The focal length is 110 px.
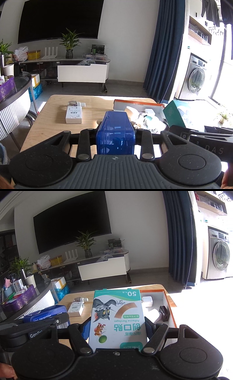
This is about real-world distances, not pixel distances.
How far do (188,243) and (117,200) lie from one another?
1.16m

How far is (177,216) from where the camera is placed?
914 millimetres

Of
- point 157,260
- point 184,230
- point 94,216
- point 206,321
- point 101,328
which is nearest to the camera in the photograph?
point 101,328

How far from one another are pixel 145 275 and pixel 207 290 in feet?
3.16

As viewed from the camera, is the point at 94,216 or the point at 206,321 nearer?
the point at 206,321

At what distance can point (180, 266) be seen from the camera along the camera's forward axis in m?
1.20

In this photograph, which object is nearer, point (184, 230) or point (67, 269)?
point (184, 230)

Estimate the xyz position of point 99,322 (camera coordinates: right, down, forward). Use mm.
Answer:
(-19, 31, 110)

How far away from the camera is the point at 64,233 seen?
4.467ft

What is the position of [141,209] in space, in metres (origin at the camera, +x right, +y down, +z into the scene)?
(0.359, -1.236, 1.224)

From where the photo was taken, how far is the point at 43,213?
115.2 centimetres

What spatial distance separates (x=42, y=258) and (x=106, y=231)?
43.48 inches

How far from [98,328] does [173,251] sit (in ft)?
5.27

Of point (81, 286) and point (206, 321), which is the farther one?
point (81, 286)

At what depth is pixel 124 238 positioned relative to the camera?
1477mm

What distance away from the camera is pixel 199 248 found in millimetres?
969

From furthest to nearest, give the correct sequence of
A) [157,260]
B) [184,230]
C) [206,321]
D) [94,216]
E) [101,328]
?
1. [157,260]
2. [94,216]
3. [184,230]
4. [206,321]
5. [101,328]

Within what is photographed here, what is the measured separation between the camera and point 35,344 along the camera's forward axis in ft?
0.17

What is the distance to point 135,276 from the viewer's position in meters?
1.63

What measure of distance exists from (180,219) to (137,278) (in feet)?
3.45

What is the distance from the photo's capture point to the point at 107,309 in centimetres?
12.0

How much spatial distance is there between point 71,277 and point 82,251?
0.45 meters

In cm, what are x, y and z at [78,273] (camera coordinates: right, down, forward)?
(-61.1, -29.2, 159.3)
